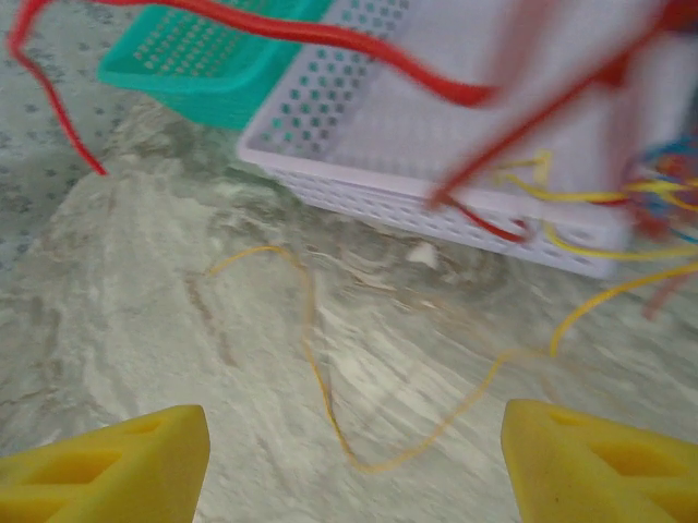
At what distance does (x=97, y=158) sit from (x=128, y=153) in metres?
0.07

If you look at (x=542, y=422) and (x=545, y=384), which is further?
(x=545, y=384)

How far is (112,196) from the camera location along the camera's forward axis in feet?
1.70

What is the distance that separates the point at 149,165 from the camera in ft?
1.69

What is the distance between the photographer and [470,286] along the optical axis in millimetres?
272

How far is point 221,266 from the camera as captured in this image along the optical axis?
378mm

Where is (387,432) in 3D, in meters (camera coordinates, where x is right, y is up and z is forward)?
(0.022, -0.101, 0.252)

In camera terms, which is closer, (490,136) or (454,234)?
(454,234)

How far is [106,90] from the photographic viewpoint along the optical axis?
2.089 feet

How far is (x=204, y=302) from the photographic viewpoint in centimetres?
36.7

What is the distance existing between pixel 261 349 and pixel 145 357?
122mm

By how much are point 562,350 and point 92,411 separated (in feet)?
1.22

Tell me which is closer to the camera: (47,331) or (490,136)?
(490,136)

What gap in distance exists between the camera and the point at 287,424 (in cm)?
28.1

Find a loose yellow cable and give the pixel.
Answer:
(317, 372)

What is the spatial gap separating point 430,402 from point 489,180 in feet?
0.52

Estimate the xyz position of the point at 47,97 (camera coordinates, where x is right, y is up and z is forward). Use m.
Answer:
(-0.417, 0.227, 0.580)

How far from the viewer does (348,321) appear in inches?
11.71
